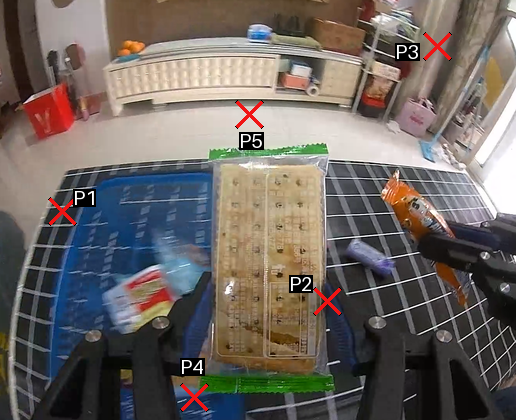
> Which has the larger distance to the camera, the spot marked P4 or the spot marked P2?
The spot marked P4
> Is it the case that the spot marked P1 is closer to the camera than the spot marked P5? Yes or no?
Yes
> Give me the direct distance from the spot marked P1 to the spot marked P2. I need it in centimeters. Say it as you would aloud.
Fifty centimetres
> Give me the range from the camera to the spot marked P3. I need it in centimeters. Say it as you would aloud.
One hundred five centimetres
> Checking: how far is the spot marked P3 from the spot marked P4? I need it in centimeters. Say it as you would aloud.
Two hundred sixteen centimetres
